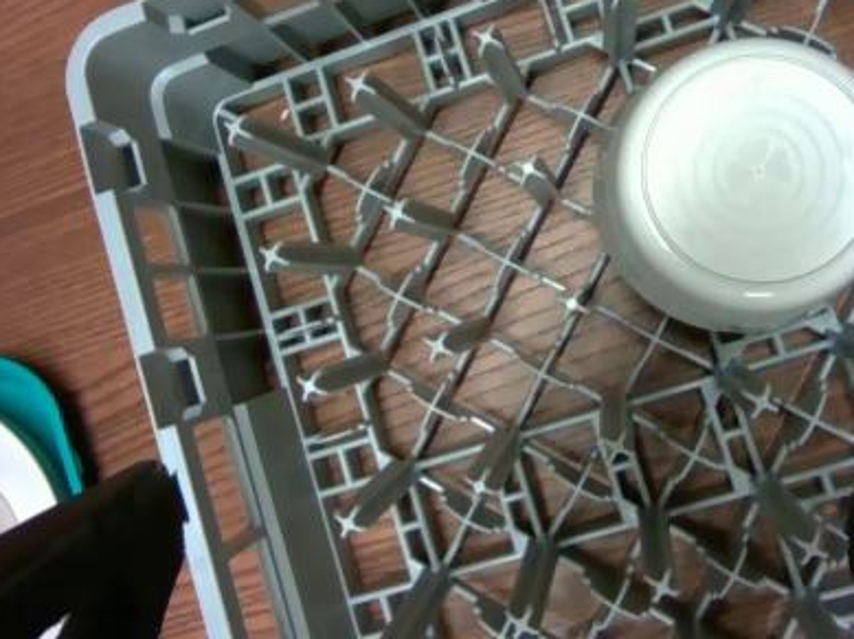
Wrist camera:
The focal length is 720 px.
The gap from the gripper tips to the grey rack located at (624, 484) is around 0.258 metres.
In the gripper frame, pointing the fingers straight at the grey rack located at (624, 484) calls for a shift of 0.051 metres right and 0.172 metres down.
